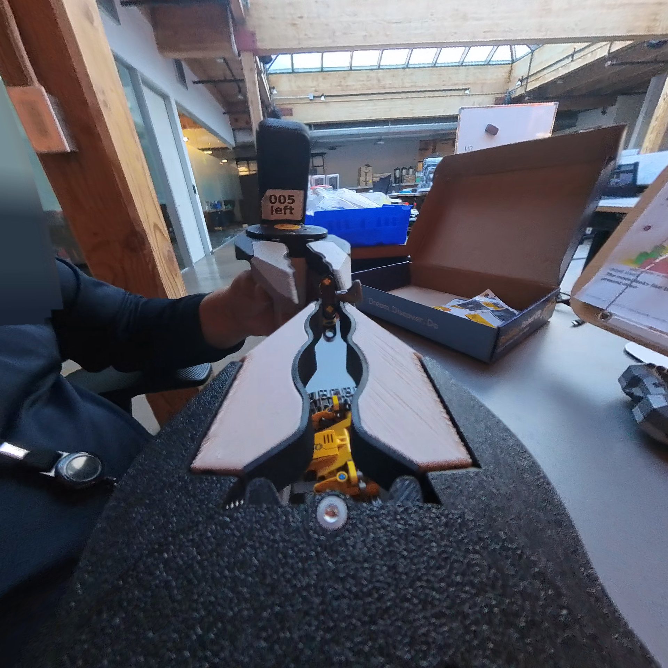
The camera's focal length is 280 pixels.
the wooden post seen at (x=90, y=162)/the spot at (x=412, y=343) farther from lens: The wooden post seen at (x=90, y=162).
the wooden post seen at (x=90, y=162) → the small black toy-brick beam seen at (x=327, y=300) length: 901 millimeters.
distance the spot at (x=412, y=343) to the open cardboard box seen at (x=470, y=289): 249 millimeters.
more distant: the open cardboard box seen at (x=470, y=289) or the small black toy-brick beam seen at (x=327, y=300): The open cardboard box.
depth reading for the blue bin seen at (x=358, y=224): 770 millimeters.
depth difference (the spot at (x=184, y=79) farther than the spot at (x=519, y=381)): 4354 millimeters.
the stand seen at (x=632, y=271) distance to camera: 338 millimeters.
